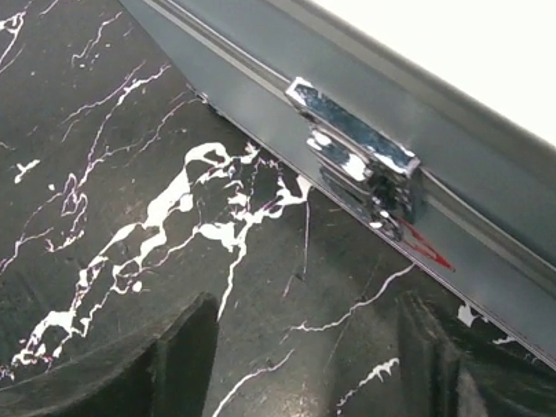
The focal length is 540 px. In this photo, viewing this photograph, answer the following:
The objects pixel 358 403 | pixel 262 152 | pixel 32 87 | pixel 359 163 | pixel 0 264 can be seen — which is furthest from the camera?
pixel 32 87

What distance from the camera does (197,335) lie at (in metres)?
0.129

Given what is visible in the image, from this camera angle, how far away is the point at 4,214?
283 mm

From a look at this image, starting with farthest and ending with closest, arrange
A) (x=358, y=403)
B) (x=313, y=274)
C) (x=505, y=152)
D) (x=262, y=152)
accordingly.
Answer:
(x=262, y=152) > (x=313, y=274) > (x=358, y=403) > (x=505, y=152)

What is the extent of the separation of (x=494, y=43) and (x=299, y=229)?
160 millimetres

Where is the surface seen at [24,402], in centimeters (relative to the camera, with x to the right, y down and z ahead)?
(-3.4, 2.6, 7.5)

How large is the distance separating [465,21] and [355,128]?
0.128 feet

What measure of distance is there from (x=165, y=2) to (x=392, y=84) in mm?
94

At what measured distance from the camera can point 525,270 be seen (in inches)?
4.56

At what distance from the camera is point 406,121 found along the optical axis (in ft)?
0.328

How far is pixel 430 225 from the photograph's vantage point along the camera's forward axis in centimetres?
14.3

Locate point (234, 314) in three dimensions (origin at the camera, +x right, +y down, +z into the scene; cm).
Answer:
(-1.8, 4.5, 23.2)

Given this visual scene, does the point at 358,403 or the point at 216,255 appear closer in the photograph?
the point at 358,403

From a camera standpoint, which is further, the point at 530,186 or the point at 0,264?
the point at 0,264

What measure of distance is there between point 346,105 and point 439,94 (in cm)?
3.7

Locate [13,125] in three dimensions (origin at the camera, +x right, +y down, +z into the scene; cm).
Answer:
(-13.6, -4.2, 29.7)

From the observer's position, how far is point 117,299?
0.250 metres

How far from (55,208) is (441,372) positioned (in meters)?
0.230

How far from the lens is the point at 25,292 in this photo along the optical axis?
26.6cm

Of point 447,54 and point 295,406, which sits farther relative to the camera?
point 295,406

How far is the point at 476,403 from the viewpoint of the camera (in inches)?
2.74

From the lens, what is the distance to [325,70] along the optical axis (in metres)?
0.112

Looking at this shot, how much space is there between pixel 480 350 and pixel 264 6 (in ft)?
0.254
